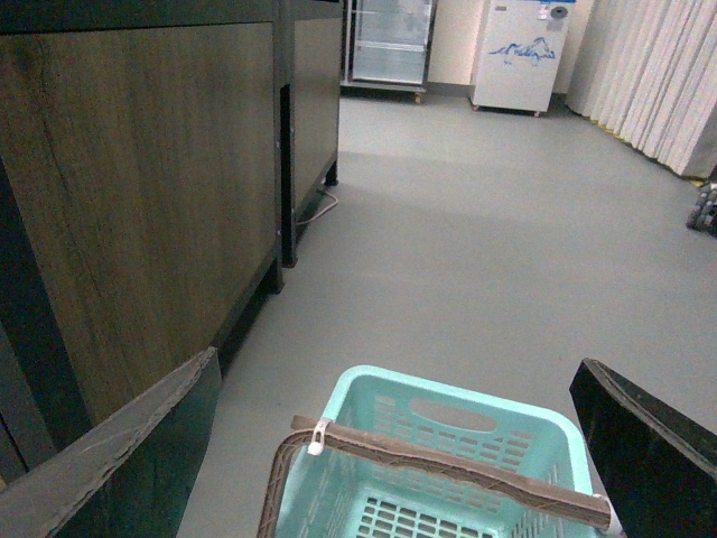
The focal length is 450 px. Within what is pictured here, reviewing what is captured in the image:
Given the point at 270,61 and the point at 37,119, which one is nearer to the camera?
the point at 37,119

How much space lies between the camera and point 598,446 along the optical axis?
89mm

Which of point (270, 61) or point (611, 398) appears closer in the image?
point (611, 398)

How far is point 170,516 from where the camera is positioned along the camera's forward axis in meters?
0.083

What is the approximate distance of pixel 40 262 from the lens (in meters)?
0.345

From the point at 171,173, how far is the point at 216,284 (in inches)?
9.00

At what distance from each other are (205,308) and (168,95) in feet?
1.016

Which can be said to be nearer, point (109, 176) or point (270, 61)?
point (109, 176)

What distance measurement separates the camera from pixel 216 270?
71.4 centimetres

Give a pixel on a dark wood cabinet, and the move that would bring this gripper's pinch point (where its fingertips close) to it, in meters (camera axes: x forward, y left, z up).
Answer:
[147,168], offset (0.381, 0.238, 0.137)

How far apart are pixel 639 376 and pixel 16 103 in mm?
996

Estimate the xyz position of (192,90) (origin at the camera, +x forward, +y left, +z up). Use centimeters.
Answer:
(56.7, 21.2, 23.6)

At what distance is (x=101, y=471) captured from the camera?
0.063 m

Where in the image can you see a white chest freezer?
(518, 57)

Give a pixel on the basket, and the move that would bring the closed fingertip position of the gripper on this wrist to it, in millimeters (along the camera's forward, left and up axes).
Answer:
(448, 392), offset (462, -105, -127)

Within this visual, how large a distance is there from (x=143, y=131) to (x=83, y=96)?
97 millimetres

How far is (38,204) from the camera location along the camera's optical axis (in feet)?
1.106

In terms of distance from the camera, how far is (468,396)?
0.565 metres

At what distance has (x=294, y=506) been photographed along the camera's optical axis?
418 mm

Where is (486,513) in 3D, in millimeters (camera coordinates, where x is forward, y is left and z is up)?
(599, -174, -322)
